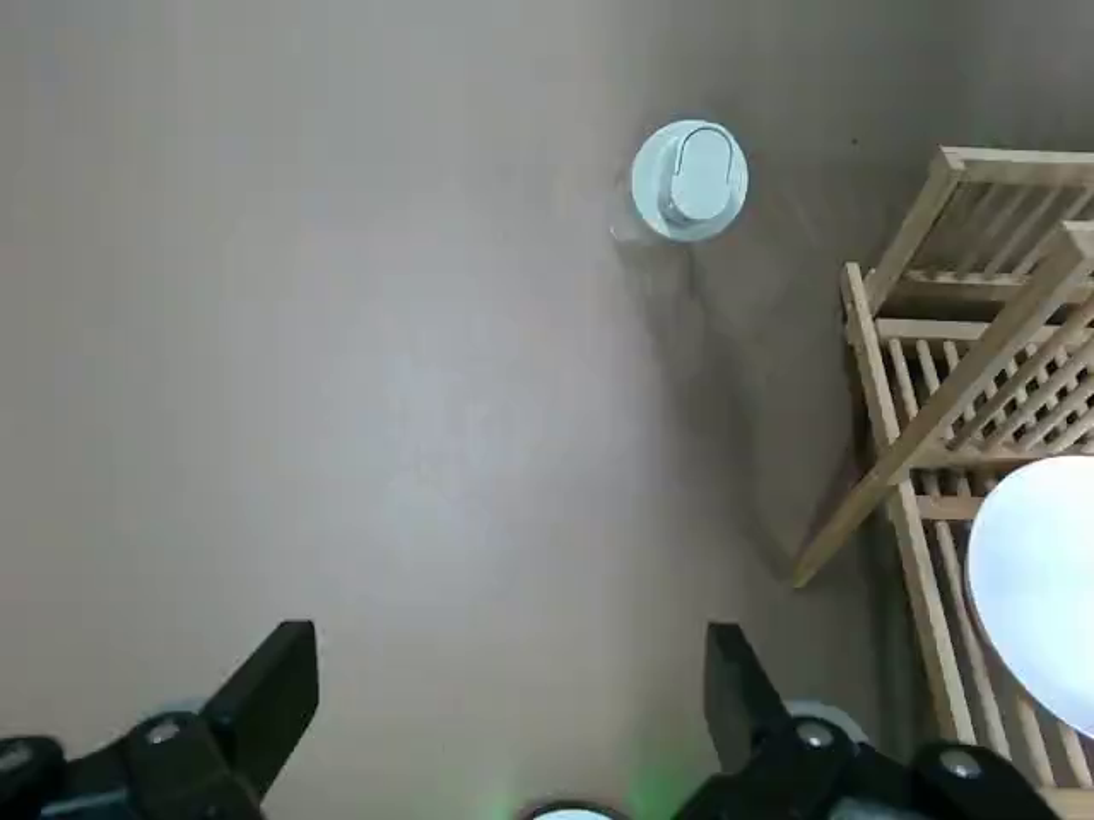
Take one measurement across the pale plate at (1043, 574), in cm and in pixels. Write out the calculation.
True span ≈ 14.9 cm
Edge pixels: (1029, 465), (1029, 694)
Span in pixels = 694 - 465 = 229 px
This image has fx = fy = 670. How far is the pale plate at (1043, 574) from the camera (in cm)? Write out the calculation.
Distance from the camera = focal length × true span / span in pixels = 670 × 14.9 / 229 = 43.6 cm
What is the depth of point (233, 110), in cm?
55.0
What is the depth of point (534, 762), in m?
0.687
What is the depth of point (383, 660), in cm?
66.5
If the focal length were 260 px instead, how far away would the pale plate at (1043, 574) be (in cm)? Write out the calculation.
Distance from the camera = focal length × true span / span in pixels = 260 × 14.9 / 229 = 16.9 cm
